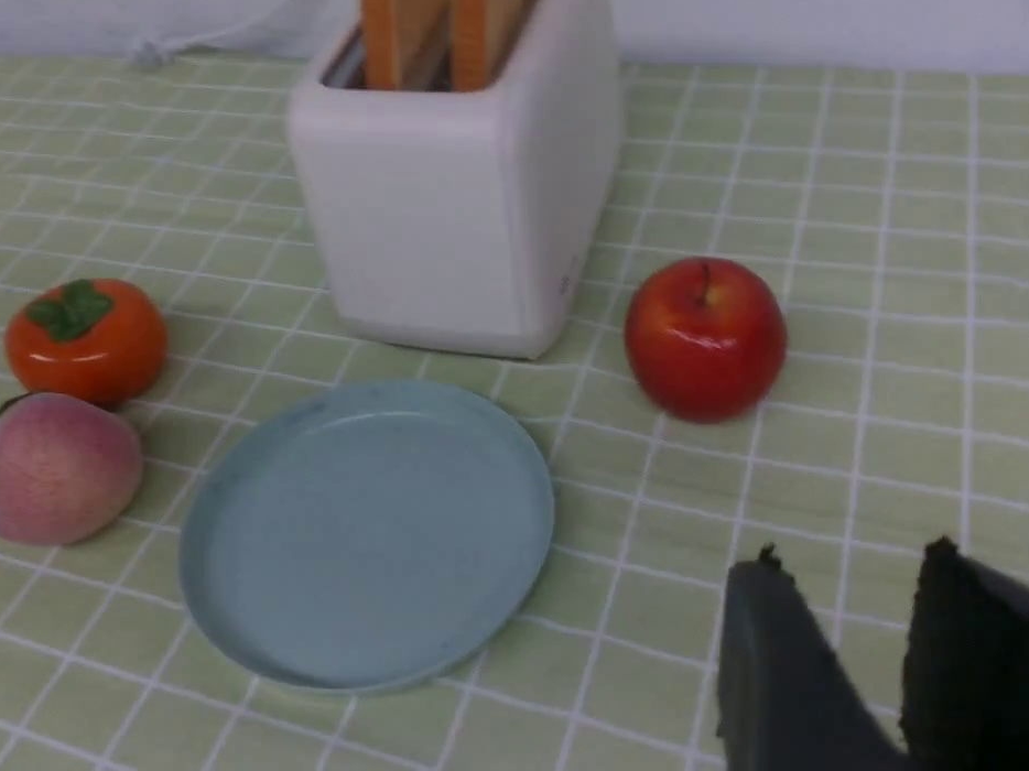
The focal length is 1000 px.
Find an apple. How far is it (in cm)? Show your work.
Position in the image: (704, 323)
Edges: (668, 265), (742, 412)
Apparent size = sqrt((742 - 668)^2 + (412 - 265)^2) = 165 px
Real size ≈ 8.1 cm
Depth = focal length * real size / apparent size = 1000 * 8.1 / 165 = 49.1 cm
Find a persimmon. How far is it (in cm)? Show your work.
Position in the image: (87, 334)
Edges: (4, 343), (166, 343)
Apparent size = 166 - 4 = 162 px
Real size ≈ 9.1 cm
Depth = focal length * real size / apparent size = 1000 * 9.1 / 162 = 56.2 cm
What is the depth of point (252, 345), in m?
0.626
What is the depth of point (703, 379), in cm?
48.1
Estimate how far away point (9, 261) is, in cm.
74.0
